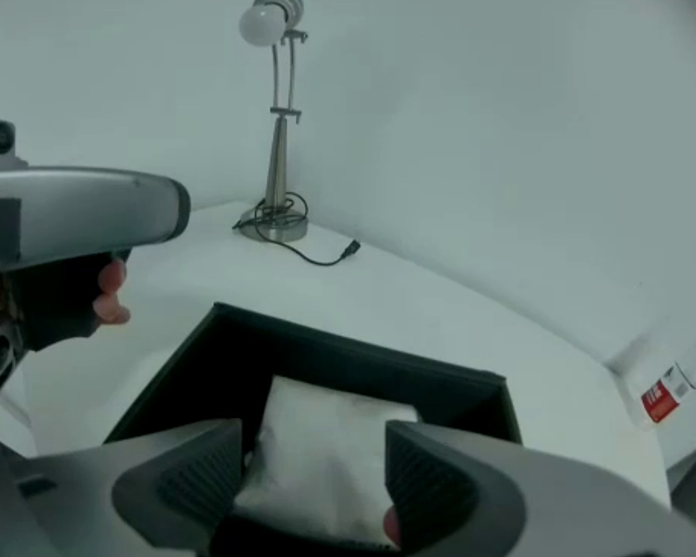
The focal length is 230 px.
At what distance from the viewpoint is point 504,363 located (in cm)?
29.4

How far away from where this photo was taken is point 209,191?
572mm

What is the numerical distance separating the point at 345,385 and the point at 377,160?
0.470m

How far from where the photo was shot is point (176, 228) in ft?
0.234

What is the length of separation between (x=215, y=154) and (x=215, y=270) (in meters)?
0.428

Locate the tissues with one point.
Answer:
(328, 440)

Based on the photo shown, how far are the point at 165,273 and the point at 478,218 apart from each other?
1.817 ft

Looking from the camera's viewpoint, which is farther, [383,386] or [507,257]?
[507,257]

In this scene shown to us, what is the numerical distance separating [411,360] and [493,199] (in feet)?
1.324

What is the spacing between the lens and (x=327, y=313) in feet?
0.986

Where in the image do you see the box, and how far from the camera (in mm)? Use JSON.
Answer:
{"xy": [269, 348], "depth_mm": 131}

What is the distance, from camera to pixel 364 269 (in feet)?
1.384

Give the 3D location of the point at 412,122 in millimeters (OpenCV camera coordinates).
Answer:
(133, -299, 415)

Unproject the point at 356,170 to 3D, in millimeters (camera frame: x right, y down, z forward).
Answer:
(24, -243, 509)

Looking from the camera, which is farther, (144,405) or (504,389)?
(504,389)

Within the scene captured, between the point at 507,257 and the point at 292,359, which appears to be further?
the point at 507,257

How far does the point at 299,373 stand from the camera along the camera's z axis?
0.136 m

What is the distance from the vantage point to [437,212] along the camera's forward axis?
460 millimetres

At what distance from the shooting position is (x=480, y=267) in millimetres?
453
